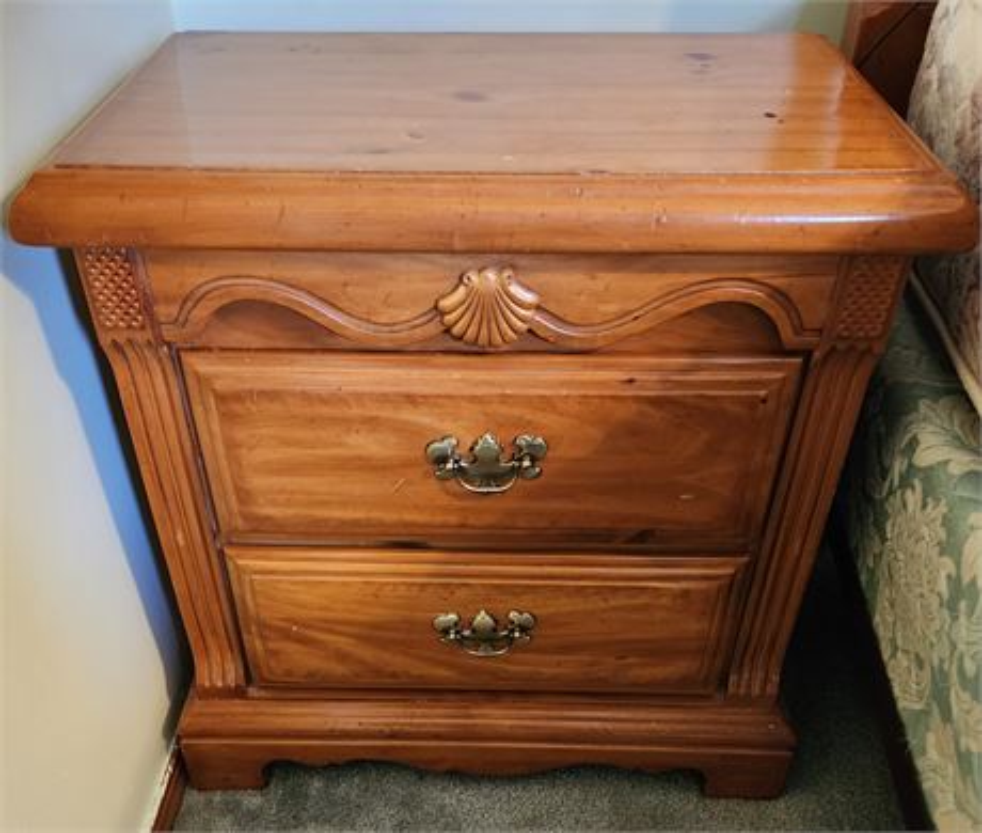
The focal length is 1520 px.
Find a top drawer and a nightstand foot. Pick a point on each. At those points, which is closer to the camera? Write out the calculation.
Top drawer: pixel (489, 302), depth ≈ 111.8 cm
Nightstand foot: pixel (225, 765), depth ≈ 143.4 cm
Comparison: 111.8 < 143.4
Answer: top drawer
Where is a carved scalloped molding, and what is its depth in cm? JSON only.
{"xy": [489, 315], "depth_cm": 112.5}
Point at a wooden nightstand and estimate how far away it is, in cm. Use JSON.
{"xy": [489, 376], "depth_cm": 117.1}
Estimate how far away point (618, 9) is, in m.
1.450
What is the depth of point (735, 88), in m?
1.244
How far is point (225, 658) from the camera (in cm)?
137.9
